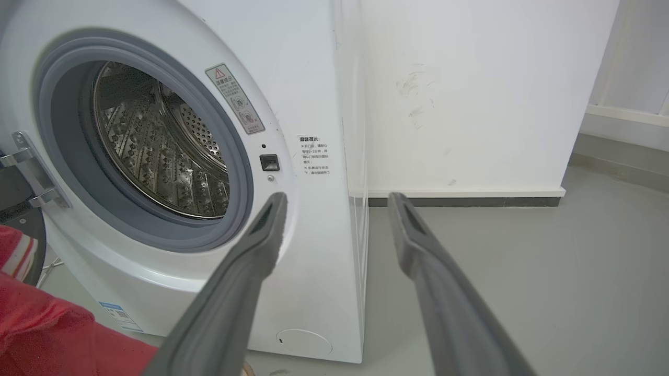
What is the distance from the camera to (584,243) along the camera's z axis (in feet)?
2.490

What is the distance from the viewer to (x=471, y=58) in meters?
0.742

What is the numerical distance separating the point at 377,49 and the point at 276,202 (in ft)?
2.636

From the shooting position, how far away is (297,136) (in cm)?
28.4

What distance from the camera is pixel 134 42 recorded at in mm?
277

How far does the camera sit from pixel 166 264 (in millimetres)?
481

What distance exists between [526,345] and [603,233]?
556 millimetres

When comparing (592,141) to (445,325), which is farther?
(592,141)

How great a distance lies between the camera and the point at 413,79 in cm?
79.7

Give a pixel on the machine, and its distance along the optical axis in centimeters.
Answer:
(313, 78), 25.0 centimeters

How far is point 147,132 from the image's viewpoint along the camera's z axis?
2.151 ft

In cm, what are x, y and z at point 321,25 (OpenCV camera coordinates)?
(-1.0, -14.2, 22.6)

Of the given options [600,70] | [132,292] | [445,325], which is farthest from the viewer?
[600,70]

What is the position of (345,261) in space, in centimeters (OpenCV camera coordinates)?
(1.8, 11.2, 37.4)

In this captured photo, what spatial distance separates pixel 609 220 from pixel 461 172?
1.698 feet

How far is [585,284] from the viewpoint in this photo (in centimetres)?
64.2

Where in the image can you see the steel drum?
(157, 152)

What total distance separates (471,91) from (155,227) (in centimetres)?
89.9

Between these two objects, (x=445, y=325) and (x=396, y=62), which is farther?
(x=396, y=62)
